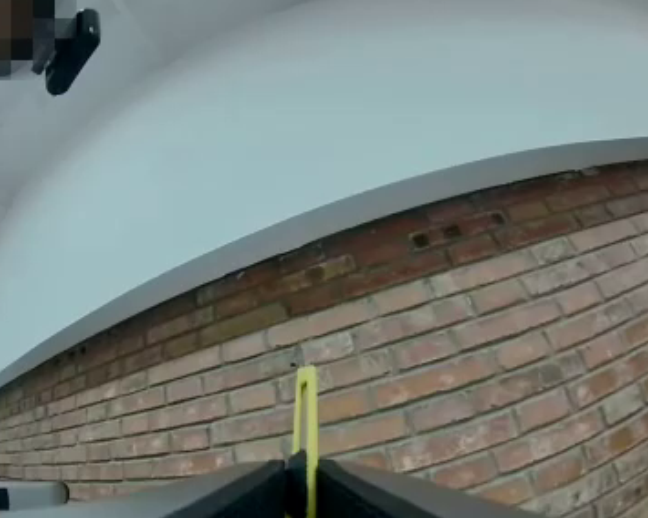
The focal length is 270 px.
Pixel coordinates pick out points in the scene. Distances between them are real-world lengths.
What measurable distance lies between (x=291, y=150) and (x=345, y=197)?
0.694 feet

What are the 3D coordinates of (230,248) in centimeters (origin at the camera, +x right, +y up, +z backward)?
(-19.0, 2.5, -55.7)

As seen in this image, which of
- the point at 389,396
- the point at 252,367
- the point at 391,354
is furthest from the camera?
the point at 252,367

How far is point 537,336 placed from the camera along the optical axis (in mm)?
442

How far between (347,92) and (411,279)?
530 millimetres

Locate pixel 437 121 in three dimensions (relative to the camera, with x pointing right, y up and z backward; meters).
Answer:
(0.246, 0.312, -0.592)

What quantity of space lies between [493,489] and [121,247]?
0.998 m

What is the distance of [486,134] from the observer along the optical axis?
54.5 centimetres

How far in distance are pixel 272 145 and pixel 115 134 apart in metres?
0.965

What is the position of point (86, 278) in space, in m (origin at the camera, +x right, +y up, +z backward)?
(-0.673, -0.017, -0.640)

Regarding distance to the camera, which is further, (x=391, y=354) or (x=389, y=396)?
(x=391, y=354)

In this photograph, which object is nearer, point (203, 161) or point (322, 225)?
point (322, 225)

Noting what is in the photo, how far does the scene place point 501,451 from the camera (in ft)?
1.156

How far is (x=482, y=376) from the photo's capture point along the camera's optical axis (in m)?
0.430

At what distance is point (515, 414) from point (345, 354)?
1.102ft

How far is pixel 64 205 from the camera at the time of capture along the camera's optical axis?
94.6cm

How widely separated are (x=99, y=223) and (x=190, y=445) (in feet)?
2.445

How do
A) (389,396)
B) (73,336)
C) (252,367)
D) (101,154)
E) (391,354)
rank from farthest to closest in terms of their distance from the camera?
(101,154)
(73,336)
(252,367)
(391,354)
(389,396)

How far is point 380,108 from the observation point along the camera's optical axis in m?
0.655

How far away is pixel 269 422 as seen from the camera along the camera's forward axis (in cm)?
46.9

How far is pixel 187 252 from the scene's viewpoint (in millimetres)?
560

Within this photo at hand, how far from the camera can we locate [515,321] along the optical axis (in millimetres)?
468
